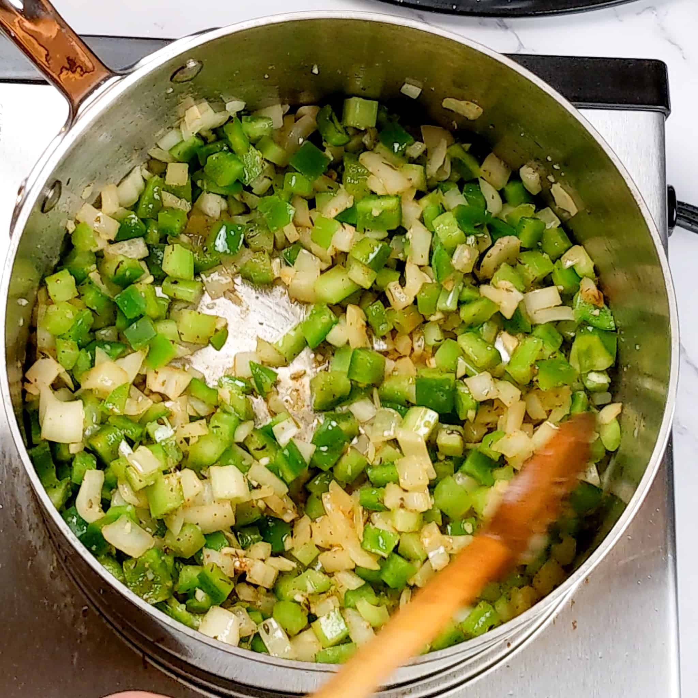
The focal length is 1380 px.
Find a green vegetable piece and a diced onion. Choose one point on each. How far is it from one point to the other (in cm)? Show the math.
Green vegetable piece: at (149, 576), depth ≈ 47.6 cm
Diced onion: at (91, 496), depth ≈ 48.5 cm
Offset in the image plane ≈ 3.5 cm
Depth offset = 48.5 − 47.6 = 0.9 cm
Distance = √(offset in the image plane² + depth offset²) = √(3.5² + 0.9²) = 3.6 cm
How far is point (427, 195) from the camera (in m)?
0.54
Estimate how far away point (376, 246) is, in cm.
51.9
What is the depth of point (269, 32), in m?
0.49
